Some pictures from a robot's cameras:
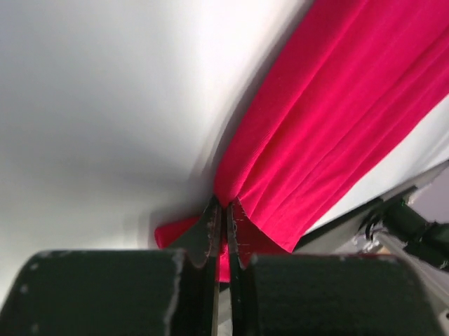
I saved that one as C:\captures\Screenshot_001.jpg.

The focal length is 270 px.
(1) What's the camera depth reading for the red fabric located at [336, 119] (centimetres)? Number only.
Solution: 16.7
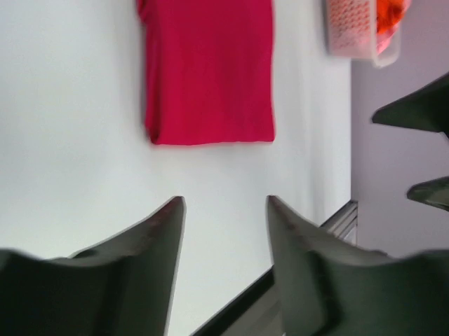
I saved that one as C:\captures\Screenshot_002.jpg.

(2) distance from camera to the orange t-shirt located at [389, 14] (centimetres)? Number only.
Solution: 54.1
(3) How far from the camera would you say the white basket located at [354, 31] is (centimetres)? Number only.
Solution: 53.8
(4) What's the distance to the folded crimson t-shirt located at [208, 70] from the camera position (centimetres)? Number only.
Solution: 30.5
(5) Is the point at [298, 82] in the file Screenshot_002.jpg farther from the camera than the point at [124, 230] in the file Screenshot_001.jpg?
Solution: Yes
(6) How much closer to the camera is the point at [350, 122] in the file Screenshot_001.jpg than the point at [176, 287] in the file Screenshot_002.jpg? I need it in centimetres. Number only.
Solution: 13.6
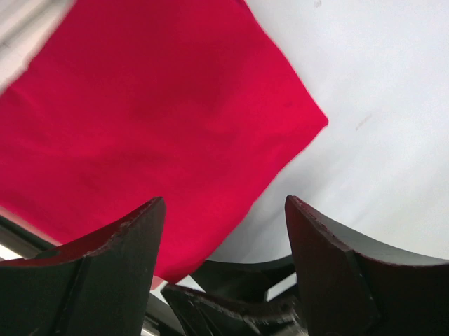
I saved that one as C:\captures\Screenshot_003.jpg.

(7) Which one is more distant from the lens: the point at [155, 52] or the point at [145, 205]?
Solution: point at [155, 52]
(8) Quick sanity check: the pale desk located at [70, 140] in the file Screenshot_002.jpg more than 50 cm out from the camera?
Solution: No
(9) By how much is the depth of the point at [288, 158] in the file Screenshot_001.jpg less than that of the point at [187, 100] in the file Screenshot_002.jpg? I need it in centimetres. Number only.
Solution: 12.2
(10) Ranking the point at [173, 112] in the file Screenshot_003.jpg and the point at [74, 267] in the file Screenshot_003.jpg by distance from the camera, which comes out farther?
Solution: point at [173, 112] in the file Screenshot_003.jpg
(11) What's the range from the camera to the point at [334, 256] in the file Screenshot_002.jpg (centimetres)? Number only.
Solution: 6.8
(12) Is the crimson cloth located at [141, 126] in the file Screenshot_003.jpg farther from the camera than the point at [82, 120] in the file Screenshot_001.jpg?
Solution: Yes
